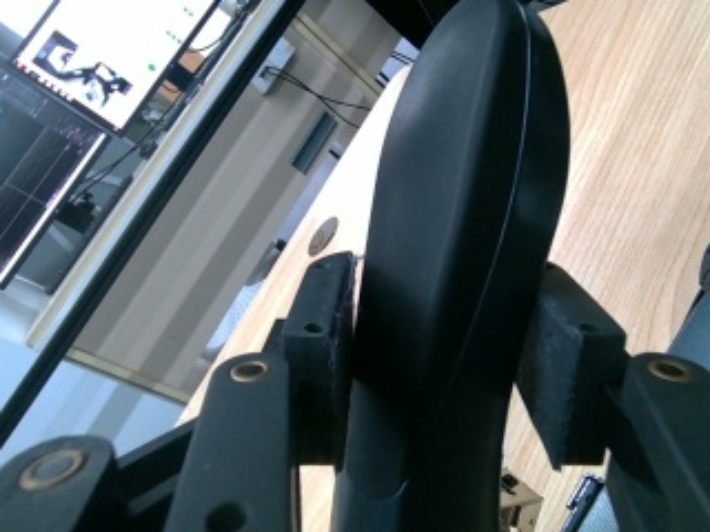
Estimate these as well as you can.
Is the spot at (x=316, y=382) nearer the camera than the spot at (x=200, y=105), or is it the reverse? the spot at (x=316, y=382)
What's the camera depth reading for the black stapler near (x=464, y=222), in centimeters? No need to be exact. 7 cm
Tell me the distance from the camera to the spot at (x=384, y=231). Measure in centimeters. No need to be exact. 9 cm
